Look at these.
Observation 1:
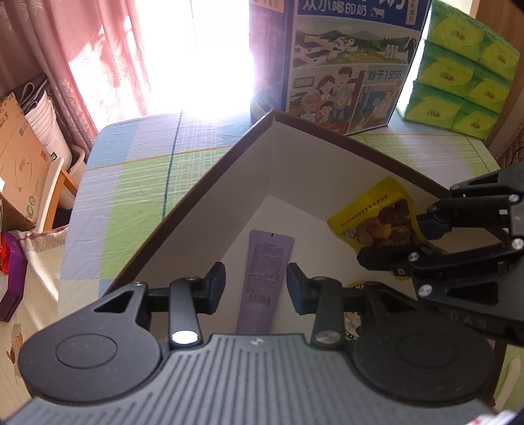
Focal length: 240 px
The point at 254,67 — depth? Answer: 26.0 centimeters.
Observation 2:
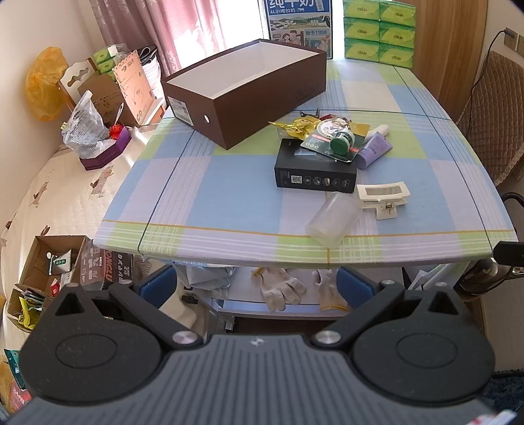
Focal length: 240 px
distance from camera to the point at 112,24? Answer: 102.6 centimeters.
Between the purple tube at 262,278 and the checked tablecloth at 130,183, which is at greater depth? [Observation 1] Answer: The checked tablecloth.
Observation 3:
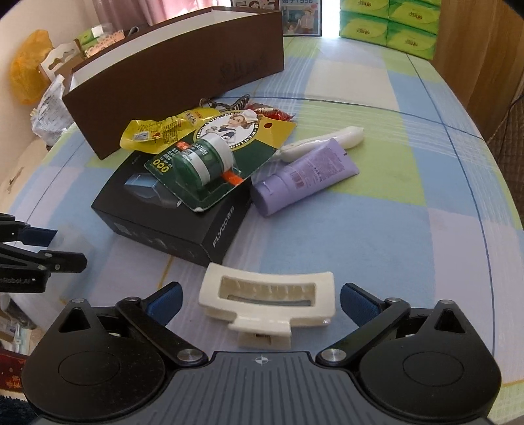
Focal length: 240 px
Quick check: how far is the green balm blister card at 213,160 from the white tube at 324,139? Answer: 13.5 centimeters.
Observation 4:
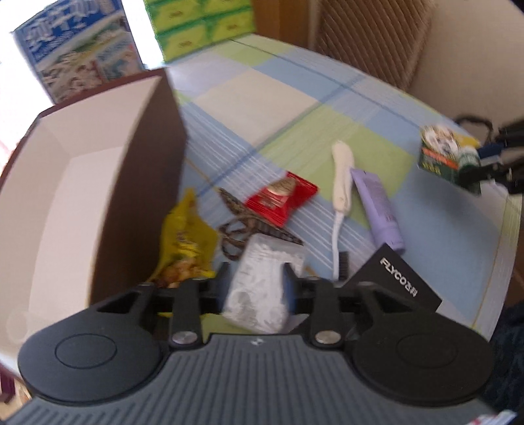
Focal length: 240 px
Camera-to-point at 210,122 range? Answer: 35.1 centimeters.
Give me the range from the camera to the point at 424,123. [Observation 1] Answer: 38.2 centimeters.
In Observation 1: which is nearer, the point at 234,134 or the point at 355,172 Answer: The point at 355,172.
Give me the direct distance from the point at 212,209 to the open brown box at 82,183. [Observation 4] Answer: 23.0 centimeters.
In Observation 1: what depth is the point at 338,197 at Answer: 22.2 centimeters.
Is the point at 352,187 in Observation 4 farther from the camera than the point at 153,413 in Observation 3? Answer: Yes.
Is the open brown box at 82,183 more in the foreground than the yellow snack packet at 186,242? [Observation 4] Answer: No.
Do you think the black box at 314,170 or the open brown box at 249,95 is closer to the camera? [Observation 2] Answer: The black box.
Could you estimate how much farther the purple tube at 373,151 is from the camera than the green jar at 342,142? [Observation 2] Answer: 5.7 centimeters.
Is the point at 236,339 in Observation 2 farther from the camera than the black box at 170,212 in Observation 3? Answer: No.
